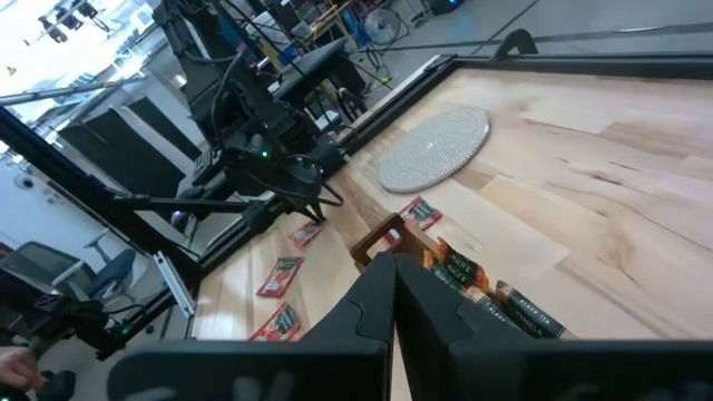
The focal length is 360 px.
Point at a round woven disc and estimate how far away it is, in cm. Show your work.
Pixel: (437, 148)
Endpoints: (384, 186), (485, 113)
Span in pixels = sqrt((485 - 384)**2 + (186 - 113)**2) = 125 px
Physical span ~ 19.0 cm
Depth = focal length * physical span / span in pixels = 360 * 19.0 / 125 = 54.7 cm
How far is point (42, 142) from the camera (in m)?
0.621
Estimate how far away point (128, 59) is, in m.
4.205
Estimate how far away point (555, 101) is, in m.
0.479
